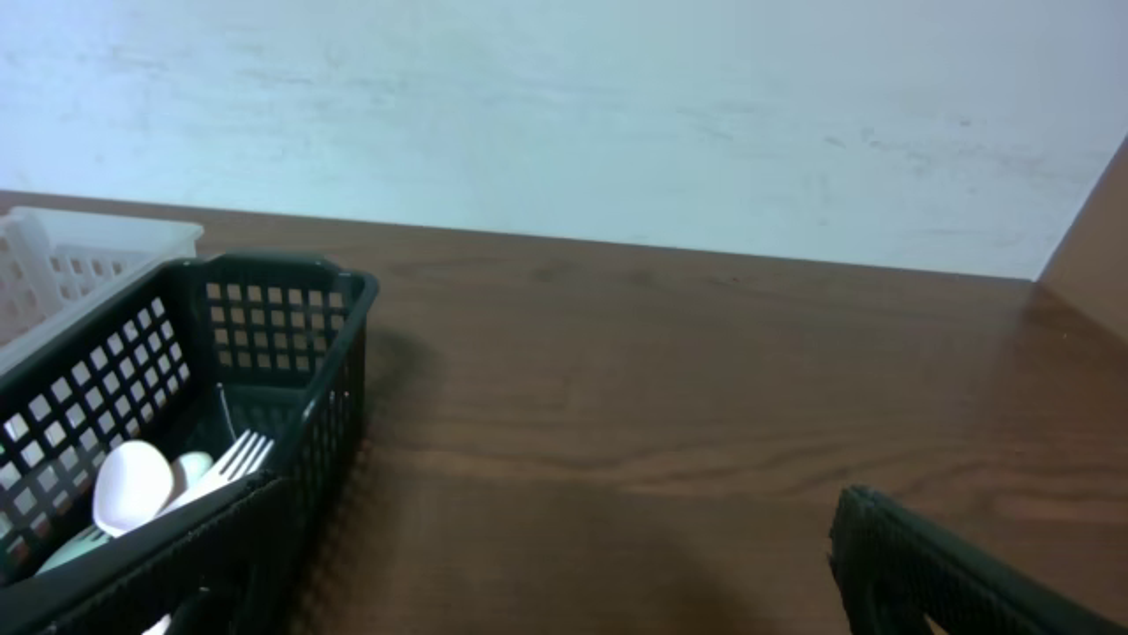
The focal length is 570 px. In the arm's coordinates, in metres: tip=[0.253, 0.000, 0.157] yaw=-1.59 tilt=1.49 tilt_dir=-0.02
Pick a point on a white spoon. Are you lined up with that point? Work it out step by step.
White spoon: pixel (134, 475)
Going straight down, the gripper lands: below the image
Offset right in the image ≈ -0.201 m
Offset up in the image ≈ 0.133 m
Image right, in the arm's axes = (cos(yaw), sin(yaw)) = (cos(-1.59), sin(-1.59)) = (-0.019, -1.000)
Image up, in the arm's axes = (-sin(yaw), cos(yaw)) = (1.000, -0.019)
Move = offset right · image right + offset up · image up = -0.201 · (-0.019, -1.000) + 0.133 · (1.000, -0.019) = (0.137, 0.198) m
Goal = tip + move = (0.253, 0.000) + (0.137, 0.198) = (0.390, 0.198) m
Distance to move = √(0.137² + 0.198²) = 0.241 m
Lined up (within 0.02 m)? 0.241 ≥ 0.02, so no
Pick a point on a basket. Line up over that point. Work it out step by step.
Basket: pixel (217, 353)
Going straight down, the gripper lands: below the image
Offset right in the image ≈ -0.207 m
Offset up in the image ≈ 0.227 m
Image right, in the arm's axes = (cos(yaw), sin(yaw)) = (cos(-1.59), sin(-1.59)) = (-0.019, -1.000)
Image up, in the arm's axes = (-sin(yaw), cos(yaw)) = (1.000, -0.019)
Move = offset right · image right + offset up · image up = -0.207 · (-0.019, -1.000) + 0.227 · (1.000, -0.019) = (0.231, 0.203) m
Goal = tip + move = (0.253, 0.000) + (0.231, 0.203) = (0.484, 0.203) m
Distance to move = √(0.231² + 0.203²) = 0.308 m
Lined up already (within 0.02 m)? 0.308 ≥ 0.02, so no
